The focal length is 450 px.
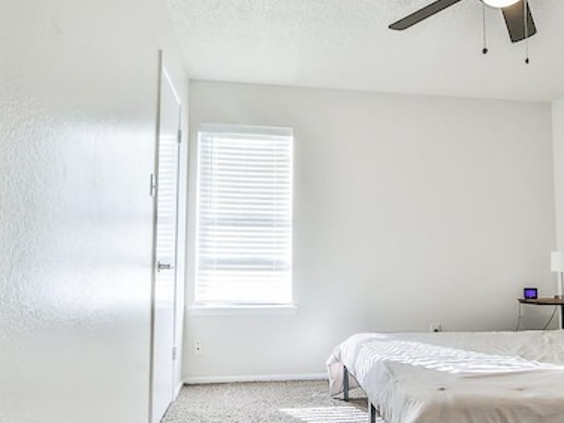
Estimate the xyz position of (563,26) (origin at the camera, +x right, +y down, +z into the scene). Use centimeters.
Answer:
(186, -122, 292)

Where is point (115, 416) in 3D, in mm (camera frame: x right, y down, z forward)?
(-680, 851, 1899)

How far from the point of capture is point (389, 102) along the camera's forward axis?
4.16 m

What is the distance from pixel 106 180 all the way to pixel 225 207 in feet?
7.11

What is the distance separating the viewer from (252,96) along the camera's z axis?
408cm

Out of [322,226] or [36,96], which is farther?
[322,226]

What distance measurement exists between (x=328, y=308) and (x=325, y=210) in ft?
2.84

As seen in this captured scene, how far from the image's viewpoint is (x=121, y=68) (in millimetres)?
2012

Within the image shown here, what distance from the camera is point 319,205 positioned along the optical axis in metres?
4.00

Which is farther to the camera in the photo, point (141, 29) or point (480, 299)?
point (480, 299)

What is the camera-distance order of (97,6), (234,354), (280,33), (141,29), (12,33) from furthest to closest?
(234,354), (280,33), (141,29), (97,6), (12,33)

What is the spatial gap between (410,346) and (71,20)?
7.50 feet

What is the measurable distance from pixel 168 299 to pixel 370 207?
1.94 m

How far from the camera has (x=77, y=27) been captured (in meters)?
1.51

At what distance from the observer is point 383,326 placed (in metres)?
3.92

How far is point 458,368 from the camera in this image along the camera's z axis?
2.07 metres

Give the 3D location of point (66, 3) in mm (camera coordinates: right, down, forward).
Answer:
(-633, -615, 1436)

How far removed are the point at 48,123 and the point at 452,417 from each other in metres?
1.64

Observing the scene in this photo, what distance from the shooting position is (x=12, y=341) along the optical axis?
1.09 m

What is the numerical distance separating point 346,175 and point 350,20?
1.43 meters

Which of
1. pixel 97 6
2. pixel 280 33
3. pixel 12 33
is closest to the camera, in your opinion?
pixel 12 33

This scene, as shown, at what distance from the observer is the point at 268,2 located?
2.80 m

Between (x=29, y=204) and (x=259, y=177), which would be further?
(x=259, y=177)
